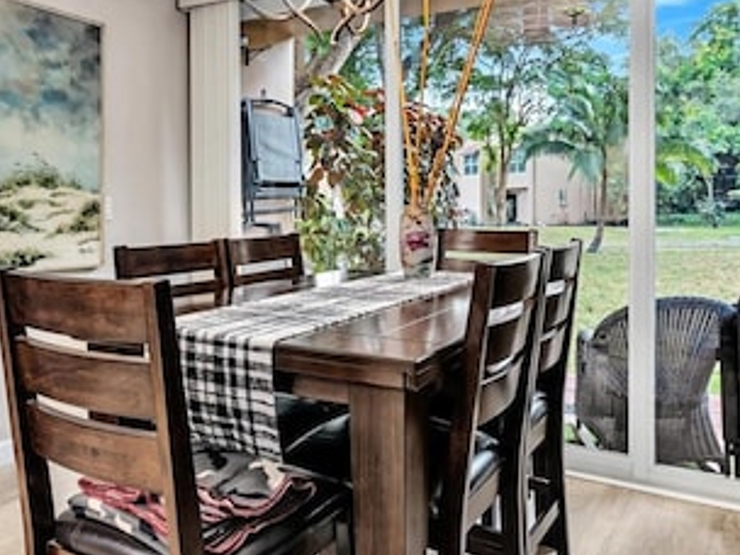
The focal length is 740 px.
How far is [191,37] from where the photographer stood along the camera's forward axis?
4158mm

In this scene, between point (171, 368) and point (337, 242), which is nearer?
point (171, 368)

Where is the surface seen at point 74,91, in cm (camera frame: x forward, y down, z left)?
(350, -91, 145)

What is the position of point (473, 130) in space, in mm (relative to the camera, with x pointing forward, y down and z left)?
(3452, -695, -476)

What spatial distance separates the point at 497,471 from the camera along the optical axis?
1775 millimetres

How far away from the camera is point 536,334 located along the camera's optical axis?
1.73 meters

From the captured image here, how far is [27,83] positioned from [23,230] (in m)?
0.67

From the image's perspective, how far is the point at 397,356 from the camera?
132 centimetres

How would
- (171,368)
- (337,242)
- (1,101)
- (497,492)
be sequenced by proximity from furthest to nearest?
(337,242)
(1,101)
(497,492)
(171,368)

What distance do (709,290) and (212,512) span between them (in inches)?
92.9

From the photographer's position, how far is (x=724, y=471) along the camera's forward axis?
3.05m

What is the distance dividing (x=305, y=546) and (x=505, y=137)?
2.38 metres

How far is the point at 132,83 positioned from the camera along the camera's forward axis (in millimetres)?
3861

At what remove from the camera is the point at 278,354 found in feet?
4.66

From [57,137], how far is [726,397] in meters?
3.12

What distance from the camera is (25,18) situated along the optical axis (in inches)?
128

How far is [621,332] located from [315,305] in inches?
67.9

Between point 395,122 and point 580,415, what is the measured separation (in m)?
1.59

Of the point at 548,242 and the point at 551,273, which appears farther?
the point at 548,242

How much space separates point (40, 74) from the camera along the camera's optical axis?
333 cm

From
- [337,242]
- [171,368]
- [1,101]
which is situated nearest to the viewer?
[171,368]

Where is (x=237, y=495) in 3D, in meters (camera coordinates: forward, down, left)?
(1.42, 0.41, 0.25)

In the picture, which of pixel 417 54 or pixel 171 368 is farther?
pixel 417 54
